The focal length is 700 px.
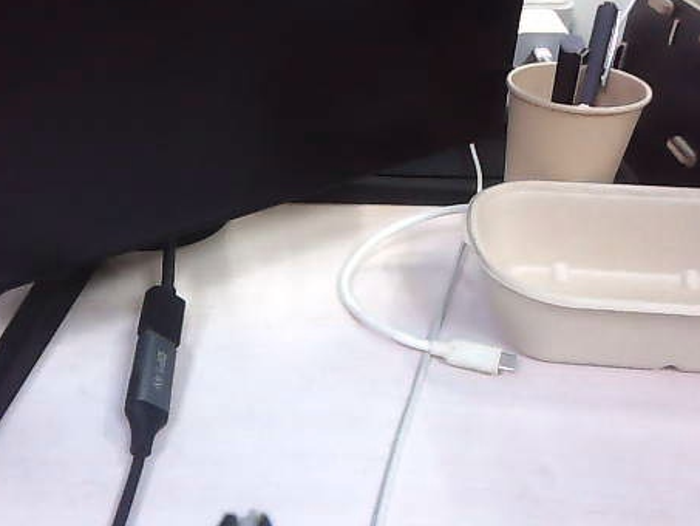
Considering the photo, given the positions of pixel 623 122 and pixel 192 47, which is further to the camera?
pixel 623 122

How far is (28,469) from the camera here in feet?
0.900

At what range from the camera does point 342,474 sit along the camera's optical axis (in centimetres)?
27.9

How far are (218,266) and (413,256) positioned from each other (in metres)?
0.113

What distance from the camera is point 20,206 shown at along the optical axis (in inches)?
11.19

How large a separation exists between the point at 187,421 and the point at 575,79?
10.96 inches

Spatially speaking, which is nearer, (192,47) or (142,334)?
(192,47)

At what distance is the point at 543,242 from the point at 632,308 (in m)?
0.093

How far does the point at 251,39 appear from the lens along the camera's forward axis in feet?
1.002

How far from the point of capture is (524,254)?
38.9cm

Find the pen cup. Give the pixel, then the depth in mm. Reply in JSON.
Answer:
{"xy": [574, 119], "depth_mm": 374}

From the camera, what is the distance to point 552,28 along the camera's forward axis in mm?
504

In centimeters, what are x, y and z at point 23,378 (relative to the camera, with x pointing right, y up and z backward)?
(-14.9, -5.3, -31.6)

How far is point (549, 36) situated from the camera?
50.0 centimetres

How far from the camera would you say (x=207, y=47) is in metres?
0.295

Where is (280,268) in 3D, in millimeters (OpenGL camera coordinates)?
(-40, -3, -398)

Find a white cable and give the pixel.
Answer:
(475,356)

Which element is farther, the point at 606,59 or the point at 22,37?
the point at 606,59

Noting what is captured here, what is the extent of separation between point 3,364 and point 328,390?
0.150 metres
